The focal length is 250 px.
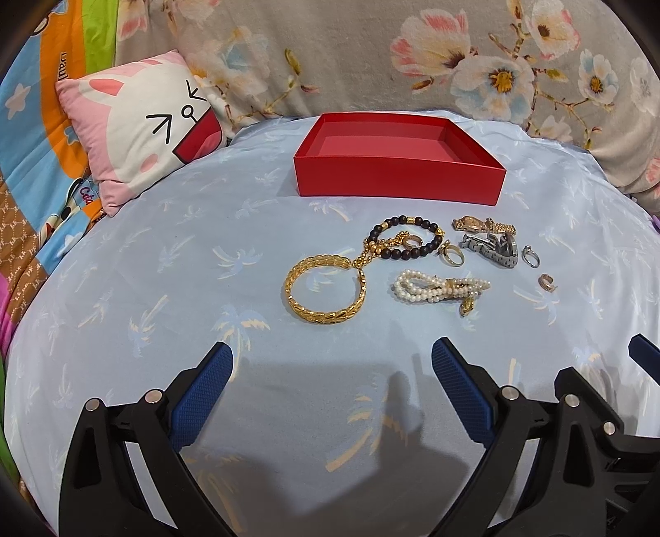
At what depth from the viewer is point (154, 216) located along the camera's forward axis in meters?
0.29

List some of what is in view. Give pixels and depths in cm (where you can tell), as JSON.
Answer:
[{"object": "gold bangle", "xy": [326, 289]}, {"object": "red box", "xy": [399, 181], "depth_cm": 25.4}, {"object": "pearl bracelet", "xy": [441, 287]}, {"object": "bed", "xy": [165, 264], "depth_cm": 21.1}, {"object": "black bead bracelet", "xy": [406, 243]}]

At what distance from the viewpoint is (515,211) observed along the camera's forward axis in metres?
0.24

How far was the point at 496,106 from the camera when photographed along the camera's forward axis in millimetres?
415

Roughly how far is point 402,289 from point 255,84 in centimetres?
58.8

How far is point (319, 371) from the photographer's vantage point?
136mm

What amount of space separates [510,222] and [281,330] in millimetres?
261

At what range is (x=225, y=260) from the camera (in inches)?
8.26

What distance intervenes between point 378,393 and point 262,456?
71 millimetres

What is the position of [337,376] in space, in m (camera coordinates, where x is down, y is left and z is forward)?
(0.060, -0.004, 0.133)

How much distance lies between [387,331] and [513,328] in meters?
0.09

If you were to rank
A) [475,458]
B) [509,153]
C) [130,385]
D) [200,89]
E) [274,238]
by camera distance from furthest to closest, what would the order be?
1. [200,89]
2. [509,153]
3. [274,238]
4. [130,385]
5. [475,458]

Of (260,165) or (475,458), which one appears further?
(260,165)

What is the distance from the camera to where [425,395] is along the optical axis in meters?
0.12

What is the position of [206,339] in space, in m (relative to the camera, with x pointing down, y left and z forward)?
(0.048, 0.084, 0.153)

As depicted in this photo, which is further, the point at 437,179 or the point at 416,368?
the point at 437,179

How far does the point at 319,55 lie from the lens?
0.40 metres

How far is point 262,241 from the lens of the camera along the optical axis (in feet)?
0.74
